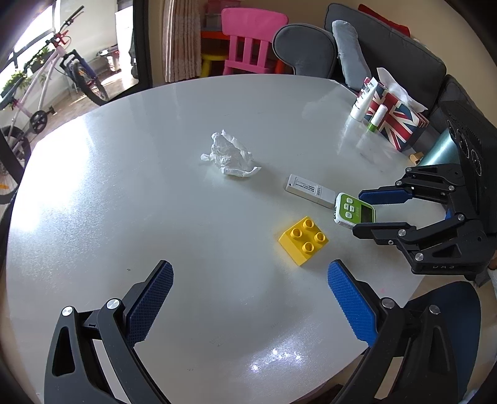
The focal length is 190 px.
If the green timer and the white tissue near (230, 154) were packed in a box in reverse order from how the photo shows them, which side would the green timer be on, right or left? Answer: Left.
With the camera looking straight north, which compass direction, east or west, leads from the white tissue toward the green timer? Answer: East.
